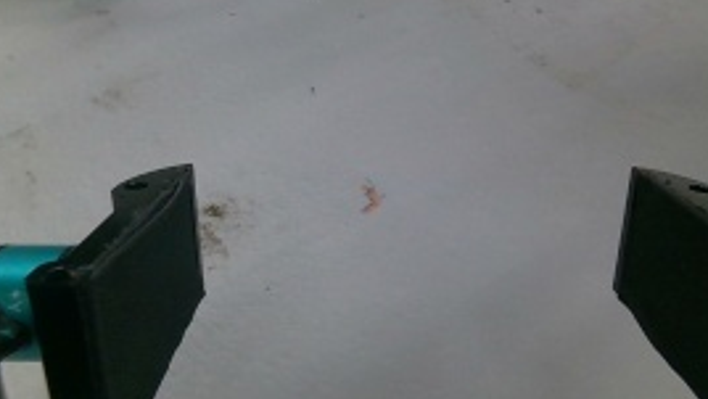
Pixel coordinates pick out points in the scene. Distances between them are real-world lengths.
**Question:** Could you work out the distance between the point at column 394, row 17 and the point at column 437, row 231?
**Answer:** It's about 11.4 centimeters.

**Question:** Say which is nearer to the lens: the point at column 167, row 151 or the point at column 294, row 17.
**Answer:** The point at column 167, row 151 is closer.

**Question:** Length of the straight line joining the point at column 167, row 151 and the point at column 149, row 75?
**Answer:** About 4.5 centimeters.

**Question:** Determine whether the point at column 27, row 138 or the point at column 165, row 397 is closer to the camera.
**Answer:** The point at column 165, row 397 is in front.

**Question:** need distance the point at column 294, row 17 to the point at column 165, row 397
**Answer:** About 16.6 centimeters, straight-line.

